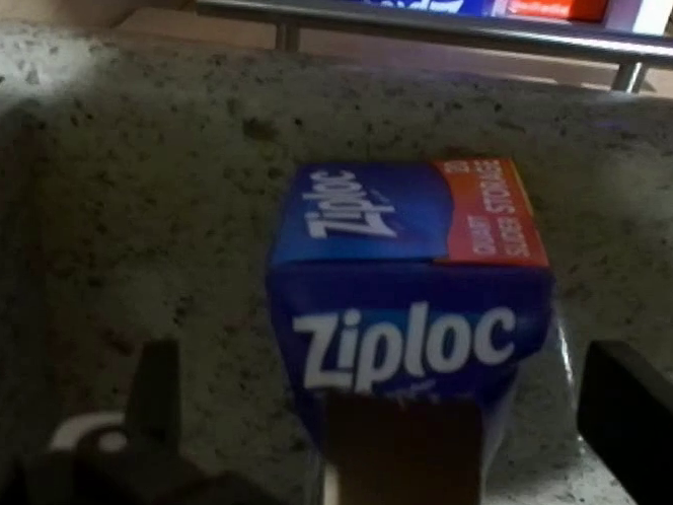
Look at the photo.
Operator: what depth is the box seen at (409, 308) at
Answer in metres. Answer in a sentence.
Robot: The camera sees the box seen at (409, 308) at a depth of 0.154 m.
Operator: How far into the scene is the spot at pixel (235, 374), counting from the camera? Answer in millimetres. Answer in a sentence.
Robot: The spot at pixel (235, 374) has a depth from the camera of 272 mm.
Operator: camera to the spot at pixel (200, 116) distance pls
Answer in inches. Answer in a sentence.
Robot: The distance between the lens and the spot at pixel (200, 116) is 8.7 in.
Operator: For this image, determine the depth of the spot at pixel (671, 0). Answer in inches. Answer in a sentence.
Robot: The camera sees the spot at pixel (671, 0) at a depth of 17.4 in.
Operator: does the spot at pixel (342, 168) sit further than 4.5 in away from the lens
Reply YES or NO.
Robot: YES
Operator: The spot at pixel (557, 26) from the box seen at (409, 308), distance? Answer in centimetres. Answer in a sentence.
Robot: The distance from the spot at pixel (557, 26) to the box seen at (409, 308) is 17.7 cm.
